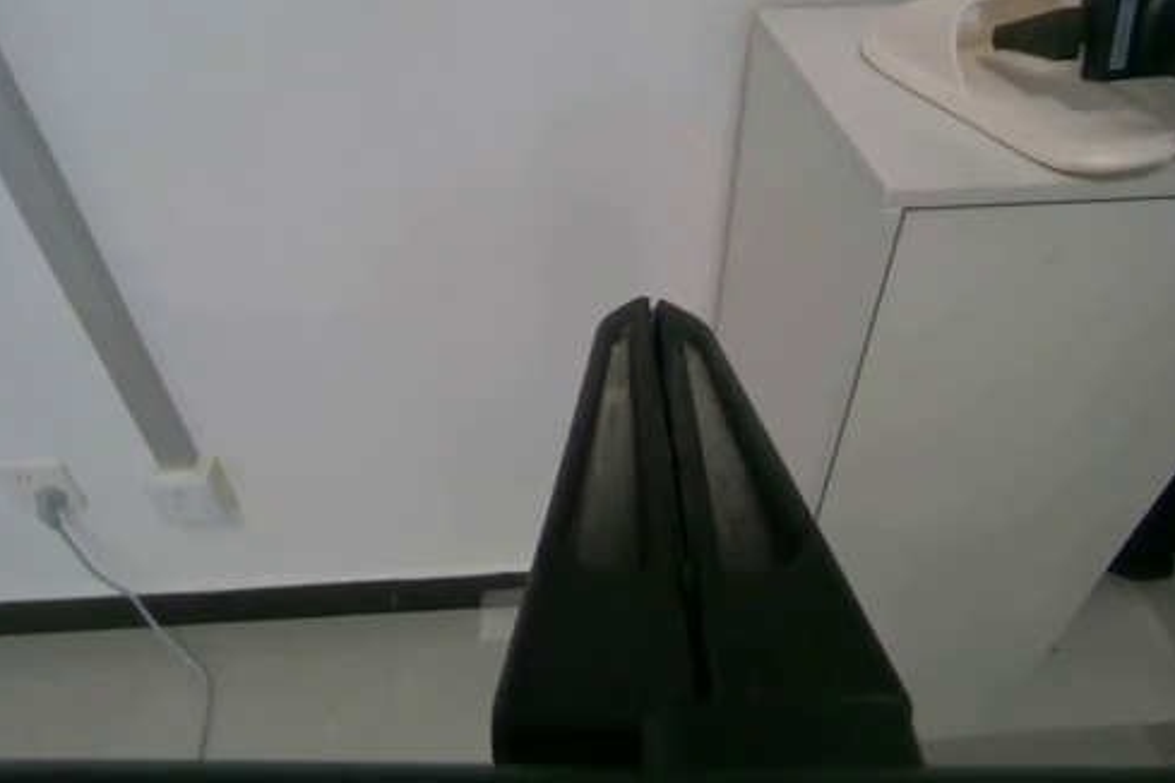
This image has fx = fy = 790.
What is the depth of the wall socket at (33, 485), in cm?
70.2
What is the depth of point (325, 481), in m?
0.747
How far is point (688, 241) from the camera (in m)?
0.609
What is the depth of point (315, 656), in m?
0.845
